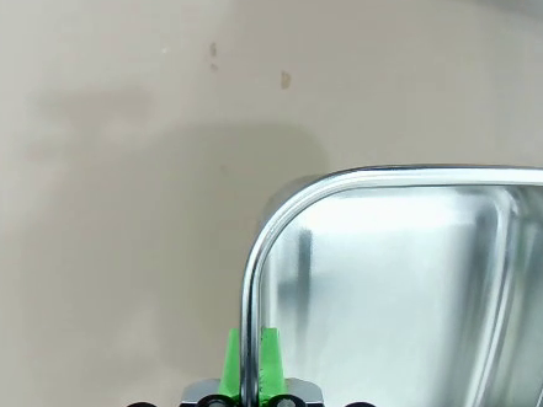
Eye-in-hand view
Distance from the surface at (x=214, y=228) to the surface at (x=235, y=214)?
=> 1.9 cm.
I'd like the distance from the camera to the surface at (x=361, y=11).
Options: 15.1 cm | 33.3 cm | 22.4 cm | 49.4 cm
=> 33.3 cm
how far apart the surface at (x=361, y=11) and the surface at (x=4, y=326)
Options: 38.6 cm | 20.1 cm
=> 38.6 cm
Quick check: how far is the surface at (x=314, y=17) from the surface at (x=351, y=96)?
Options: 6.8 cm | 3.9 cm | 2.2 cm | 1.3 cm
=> 6.8 cm
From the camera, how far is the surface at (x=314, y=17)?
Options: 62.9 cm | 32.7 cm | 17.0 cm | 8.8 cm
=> 32.7 cm
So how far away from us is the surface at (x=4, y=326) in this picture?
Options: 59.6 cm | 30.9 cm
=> 30.9 cm
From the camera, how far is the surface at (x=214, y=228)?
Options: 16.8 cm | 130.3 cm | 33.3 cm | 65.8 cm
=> 33.3 cm
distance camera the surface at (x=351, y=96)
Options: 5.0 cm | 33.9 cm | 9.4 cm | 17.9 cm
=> 33.9 cm
